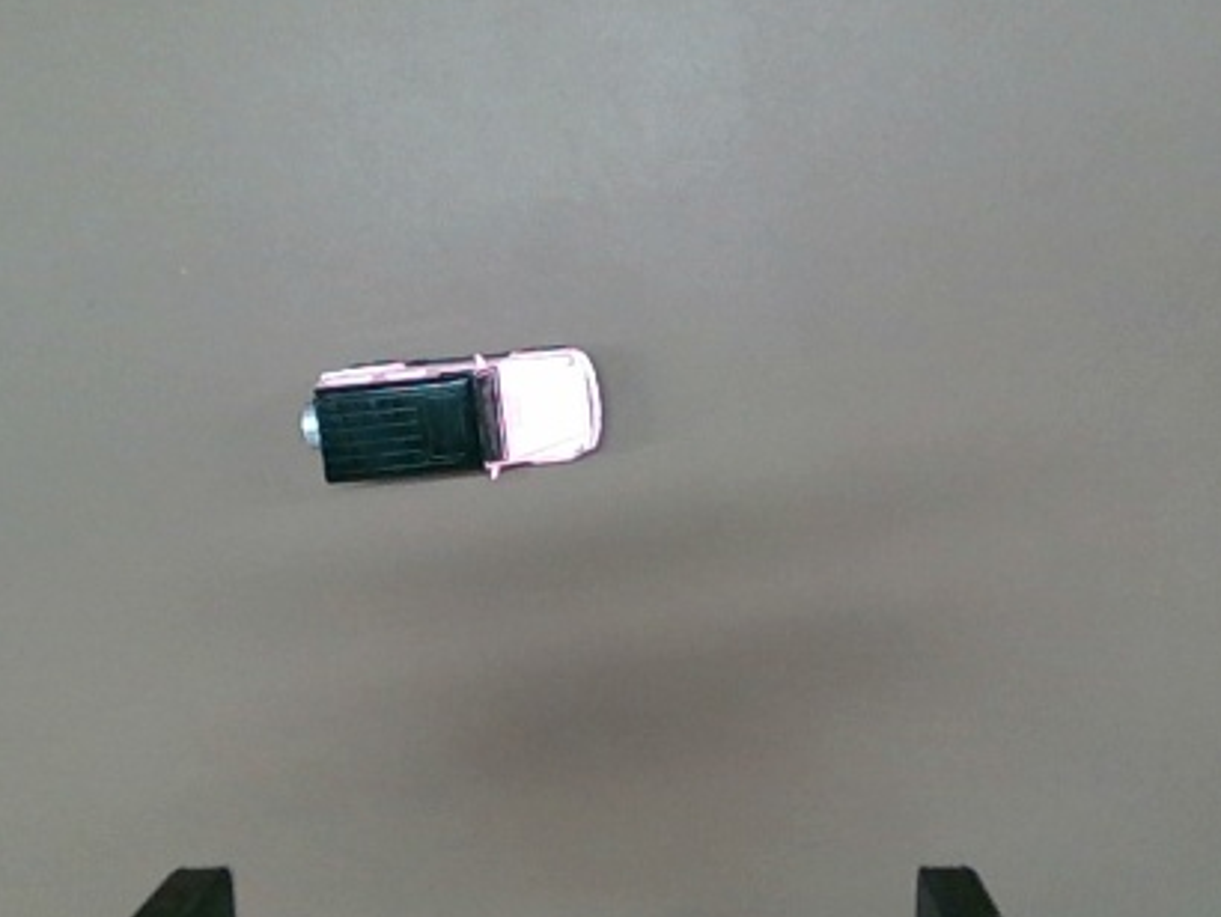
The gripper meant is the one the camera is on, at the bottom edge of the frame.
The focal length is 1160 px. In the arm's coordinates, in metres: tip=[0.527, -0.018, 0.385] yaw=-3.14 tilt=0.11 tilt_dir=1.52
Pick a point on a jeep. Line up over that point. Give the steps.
Jeep: at (457, 421)
Going straight down, the gripper lands at: (635, 427)
Gap right in the image ≈ -0.075 m
Gap up in the image ≈ 0.012 m
Image right, in the arm's axes = (cos(yaw), sin(yaw)) = (cos(-3.14), sin(-3.14)) = (-1.000, -0.002)
Image up, in the arm's axes = (-sin(yaw), cos(yaw)) = (0.002, -1.000)
Move = gap right × image right + gap up × image up = -0.075 × (-1.000, -0.002) + 0.012 × (0.002, -1.000) = (0.075, -0.012) m
Target = tip + move = (0.527, -0.018) + (0.075, -0.012) = (0.602, -0.030) m
Length of the move = √(0.075² + (-0.012)²) = 0.076 m
Lined up before the move (within 0.02 m)? 0.076 ≥ 0.02, so no
